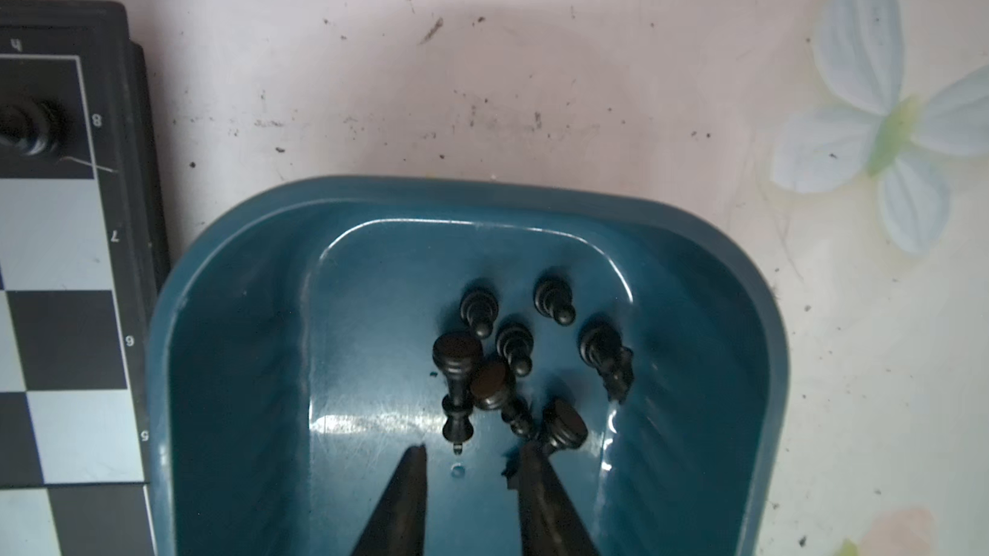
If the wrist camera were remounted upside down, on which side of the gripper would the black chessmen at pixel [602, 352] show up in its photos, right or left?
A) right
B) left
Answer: B
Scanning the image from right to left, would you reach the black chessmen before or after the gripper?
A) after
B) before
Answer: B
